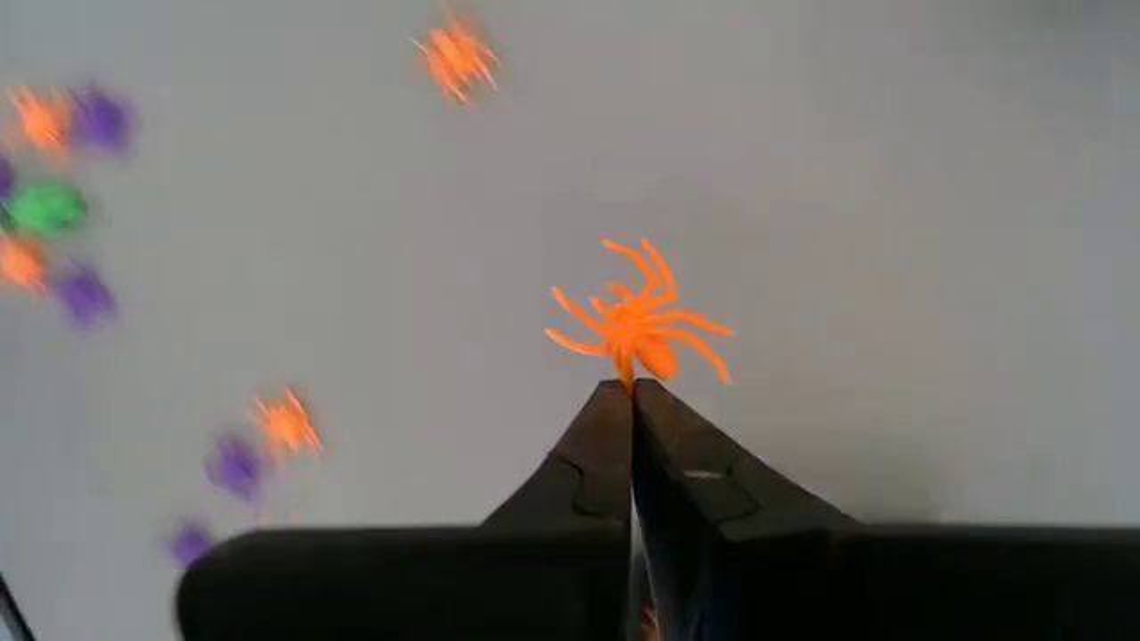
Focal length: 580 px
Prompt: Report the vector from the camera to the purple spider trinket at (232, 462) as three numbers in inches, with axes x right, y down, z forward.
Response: (-6.1, 2.7, 10.6)

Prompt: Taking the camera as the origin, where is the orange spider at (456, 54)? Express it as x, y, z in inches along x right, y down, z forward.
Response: (-1.7, -4.2, 9.1)

